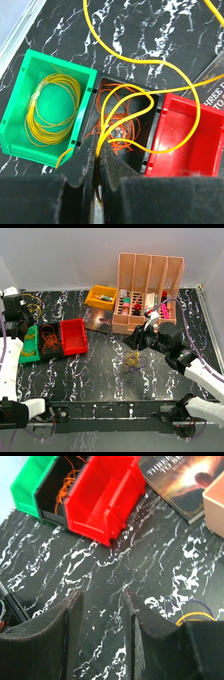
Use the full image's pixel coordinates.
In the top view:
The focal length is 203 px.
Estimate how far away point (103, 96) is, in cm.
36.8
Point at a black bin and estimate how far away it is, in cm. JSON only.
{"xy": [135, 161], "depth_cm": 36.5}
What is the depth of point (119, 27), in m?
0.427
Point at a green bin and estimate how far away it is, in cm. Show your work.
Pixel: (32, 151)
Edges: (29, 160), (61, 59)
Span in pixels = sqrt((61 - 29)^2 + (160 - 59)^2) = 106 px
Real span ≈ 18.1 cm
Depth = focal length * real span / span in pixels = 203 * 18.1 / 106 = 34.7 cm
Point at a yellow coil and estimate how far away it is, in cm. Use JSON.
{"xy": [34, 130], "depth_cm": 38.0}
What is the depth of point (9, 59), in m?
0.403
